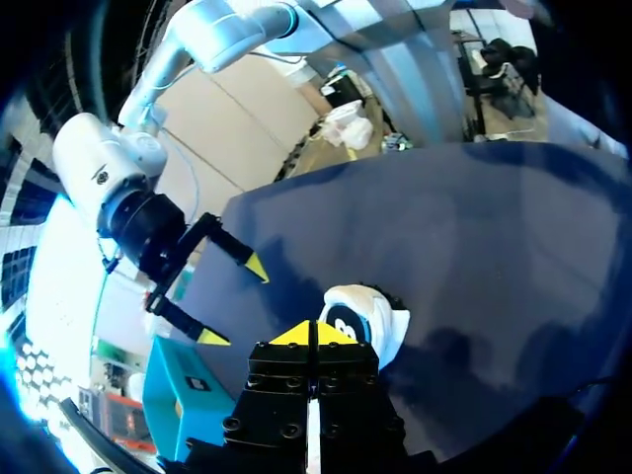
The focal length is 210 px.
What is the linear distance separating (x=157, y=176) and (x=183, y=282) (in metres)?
1.683

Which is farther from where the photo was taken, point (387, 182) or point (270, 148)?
point (270, 148)

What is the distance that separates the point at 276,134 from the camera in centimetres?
236.6

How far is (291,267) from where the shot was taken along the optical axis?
0.449 metres

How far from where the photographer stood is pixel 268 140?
2313 mm

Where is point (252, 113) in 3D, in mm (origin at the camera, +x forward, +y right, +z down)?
(2069, -740, -1531)

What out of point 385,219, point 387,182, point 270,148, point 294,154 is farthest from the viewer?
point 294,154

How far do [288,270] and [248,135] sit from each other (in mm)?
2218

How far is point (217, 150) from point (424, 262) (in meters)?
2.247

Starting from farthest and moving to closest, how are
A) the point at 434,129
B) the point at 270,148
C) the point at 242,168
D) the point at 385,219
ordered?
the point at 270,148
the point at 242,168
the point at 434,129
the point at 385,219

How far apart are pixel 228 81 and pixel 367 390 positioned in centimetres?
274.2

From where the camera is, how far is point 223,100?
1.784 m

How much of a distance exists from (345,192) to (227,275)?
432mm

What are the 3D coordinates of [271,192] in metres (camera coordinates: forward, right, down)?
(0.706, -0.152, -0.174)

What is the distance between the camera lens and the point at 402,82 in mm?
454

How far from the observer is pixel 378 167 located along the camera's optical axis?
43.6 cm

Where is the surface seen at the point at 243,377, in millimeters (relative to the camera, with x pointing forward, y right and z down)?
(367, -155, 297)

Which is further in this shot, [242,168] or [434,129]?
[242,168]

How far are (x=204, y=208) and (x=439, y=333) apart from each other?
222.2 centimetres

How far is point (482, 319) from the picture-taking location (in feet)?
0.608

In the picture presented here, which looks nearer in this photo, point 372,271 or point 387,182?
point 372,271

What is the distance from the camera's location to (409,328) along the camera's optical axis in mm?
244

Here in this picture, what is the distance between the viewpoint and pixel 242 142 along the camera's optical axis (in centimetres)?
208.2
